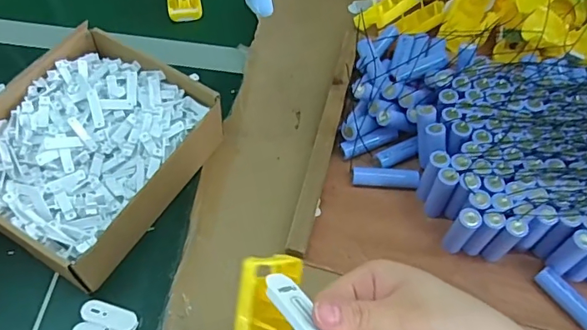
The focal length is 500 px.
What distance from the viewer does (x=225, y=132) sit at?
53.6 cm

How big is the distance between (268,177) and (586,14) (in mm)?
461

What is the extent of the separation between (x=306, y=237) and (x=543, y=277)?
211 millimetres

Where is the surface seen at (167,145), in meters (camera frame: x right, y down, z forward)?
(-0.117, -0.018, 0.457)

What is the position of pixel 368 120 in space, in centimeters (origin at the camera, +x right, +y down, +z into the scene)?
(7.6, -4.5, 51.0)

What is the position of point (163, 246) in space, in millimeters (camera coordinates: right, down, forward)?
(-123, 76, 463)

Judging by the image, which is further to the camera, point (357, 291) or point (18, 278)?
point (18, 278)

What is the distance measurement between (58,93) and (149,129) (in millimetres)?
101

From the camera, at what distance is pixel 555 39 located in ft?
1.911

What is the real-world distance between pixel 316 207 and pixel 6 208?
27.5cm

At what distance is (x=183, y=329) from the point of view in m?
0.420

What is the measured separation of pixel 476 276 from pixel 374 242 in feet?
0.316

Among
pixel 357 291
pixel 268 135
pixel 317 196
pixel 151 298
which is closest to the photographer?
pixel 357 291

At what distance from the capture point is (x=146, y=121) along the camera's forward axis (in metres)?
0.467

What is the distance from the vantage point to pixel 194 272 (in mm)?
446

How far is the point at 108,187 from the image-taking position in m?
0.443

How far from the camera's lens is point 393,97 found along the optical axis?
1.683 feet

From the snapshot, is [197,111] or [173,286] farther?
[197,111]

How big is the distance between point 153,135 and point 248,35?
0.745ft

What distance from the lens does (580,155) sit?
0.457m

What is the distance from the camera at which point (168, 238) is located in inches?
18.41

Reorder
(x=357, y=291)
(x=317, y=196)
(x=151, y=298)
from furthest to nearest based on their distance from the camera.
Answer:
(x=317, y=196) > (x=151, y=298) > (x=357, y=291)

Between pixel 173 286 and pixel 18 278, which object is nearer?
pixel 173 286
